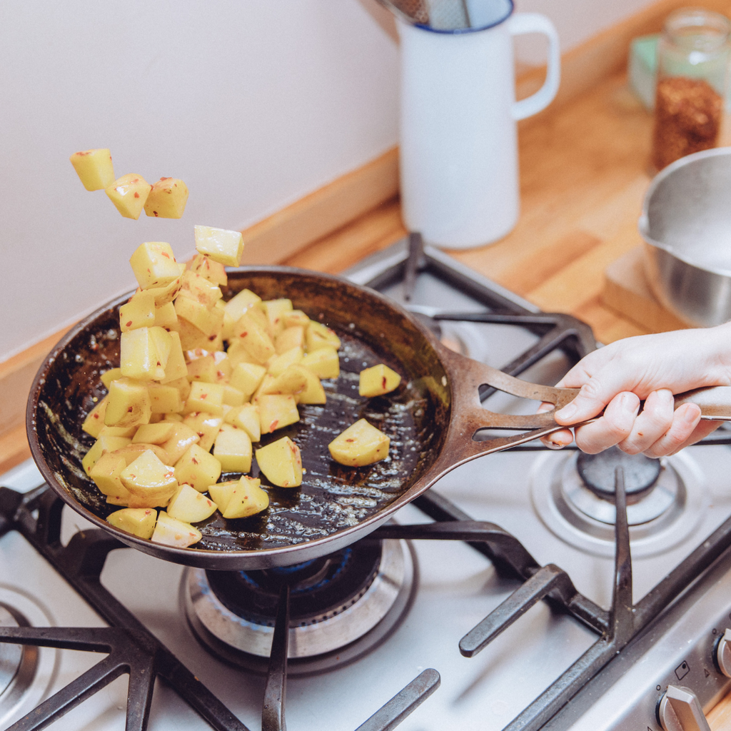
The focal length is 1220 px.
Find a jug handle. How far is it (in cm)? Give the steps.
Pixel: (552, 65)
Edges: (537, 12), (539, 111)
Size in the image = sqrt((539 - 537)^2 + (111 - 12)^2) = 99 px
True size ≈ 10.5 cm
Depth = focal length * true size / size in the image = 1220 * 10.5 / 99 = 129.4 cm
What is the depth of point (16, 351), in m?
1.192
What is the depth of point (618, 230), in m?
1.406
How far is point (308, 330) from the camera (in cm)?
112.3
